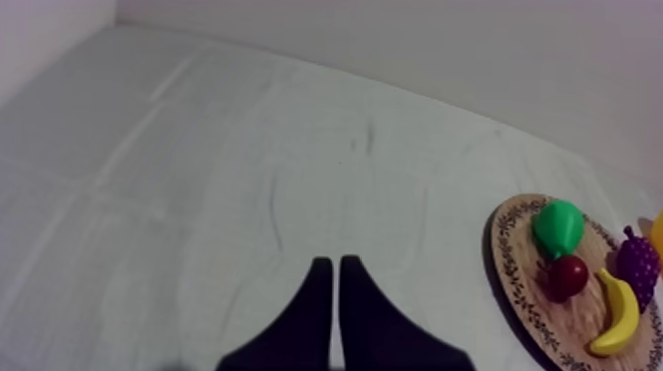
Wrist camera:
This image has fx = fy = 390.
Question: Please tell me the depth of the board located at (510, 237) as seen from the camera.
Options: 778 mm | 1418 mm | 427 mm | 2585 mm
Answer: 427 mm

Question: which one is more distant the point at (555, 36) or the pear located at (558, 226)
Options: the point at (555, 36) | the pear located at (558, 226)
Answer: the point at (555, 36)

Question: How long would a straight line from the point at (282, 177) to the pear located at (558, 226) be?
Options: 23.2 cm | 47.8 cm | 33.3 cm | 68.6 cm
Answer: 33.3 cm

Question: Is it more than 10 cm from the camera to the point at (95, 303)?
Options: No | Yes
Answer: Yes

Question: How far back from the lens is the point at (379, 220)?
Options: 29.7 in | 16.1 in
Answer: 16.1 in

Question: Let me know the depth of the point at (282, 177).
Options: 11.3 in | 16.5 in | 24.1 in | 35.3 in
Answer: 16.5 in

